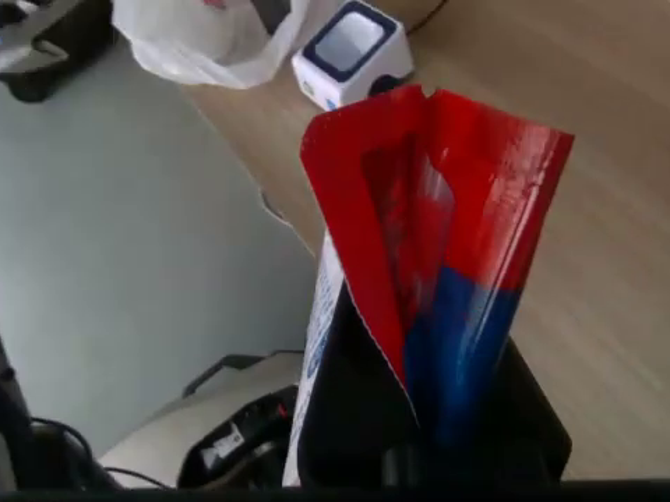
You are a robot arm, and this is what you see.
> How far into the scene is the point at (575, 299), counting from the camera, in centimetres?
38.7 centimetres
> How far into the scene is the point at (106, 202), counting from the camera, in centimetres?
167.2 centimetres
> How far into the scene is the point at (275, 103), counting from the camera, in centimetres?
59.1 centimetres
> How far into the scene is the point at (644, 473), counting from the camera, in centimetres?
32.5 centimetres
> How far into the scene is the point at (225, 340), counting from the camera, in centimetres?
131.6 centimetres
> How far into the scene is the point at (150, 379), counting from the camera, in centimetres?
133.1 centimetres
